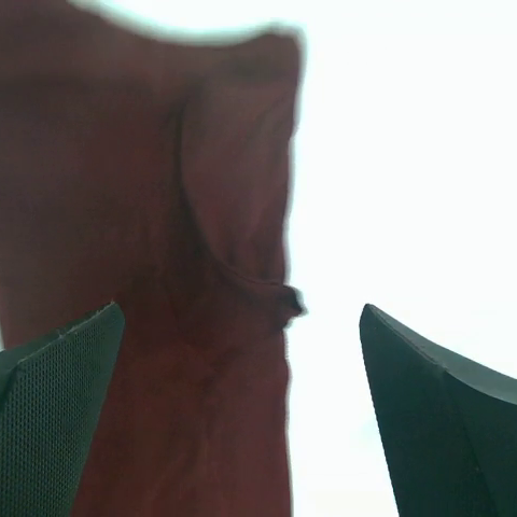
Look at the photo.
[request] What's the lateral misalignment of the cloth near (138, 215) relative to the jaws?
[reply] left by 6.6 cm
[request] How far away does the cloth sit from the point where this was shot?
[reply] approximately 25.7 cm
